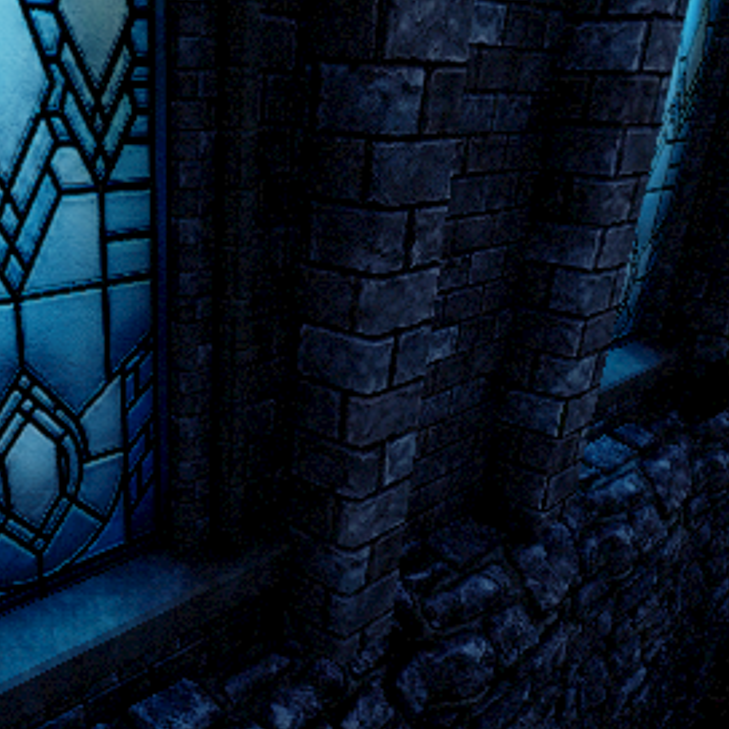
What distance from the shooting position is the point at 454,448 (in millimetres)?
5266

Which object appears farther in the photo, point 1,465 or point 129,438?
point 129,438

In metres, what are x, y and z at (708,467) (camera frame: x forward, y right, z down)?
(8.00, 2.94, 0.98)

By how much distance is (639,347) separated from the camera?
731 cm

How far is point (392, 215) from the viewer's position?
11.2 feet

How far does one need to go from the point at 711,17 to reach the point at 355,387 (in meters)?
4.50

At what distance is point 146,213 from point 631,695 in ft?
19.5

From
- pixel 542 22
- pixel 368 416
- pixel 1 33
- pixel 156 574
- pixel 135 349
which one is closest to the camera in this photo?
pixel 1 33

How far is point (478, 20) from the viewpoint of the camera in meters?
4.33

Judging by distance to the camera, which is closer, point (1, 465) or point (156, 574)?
point (1, 465)

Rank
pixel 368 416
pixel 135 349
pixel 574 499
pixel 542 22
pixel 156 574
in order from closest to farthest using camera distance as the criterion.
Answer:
pixel 135 349 < pixel 156 574 < pixel 368 416 < pixel 542 22 < pixel 574 499

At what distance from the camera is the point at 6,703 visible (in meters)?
2.71

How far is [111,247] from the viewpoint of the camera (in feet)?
9.80

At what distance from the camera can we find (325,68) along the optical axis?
3.43 meters

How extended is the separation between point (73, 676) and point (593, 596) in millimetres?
4227

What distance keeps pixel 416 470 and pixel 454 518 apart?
722 millimetres

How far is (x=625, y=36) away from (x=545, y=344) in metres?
1.57

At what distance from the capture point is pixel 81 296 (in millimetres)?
2925

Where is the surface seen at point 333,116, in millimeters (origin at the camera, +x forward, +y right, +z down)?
(3447, -141, -897)

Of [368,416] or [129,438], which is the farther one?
[368,416]

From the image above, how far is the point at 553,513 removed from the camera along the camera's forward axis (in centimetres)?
562

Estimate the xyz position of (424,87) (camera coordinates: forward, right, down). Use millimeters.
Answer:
(3377, 187, -960)

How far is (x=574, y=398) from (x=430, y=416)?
3.14ft
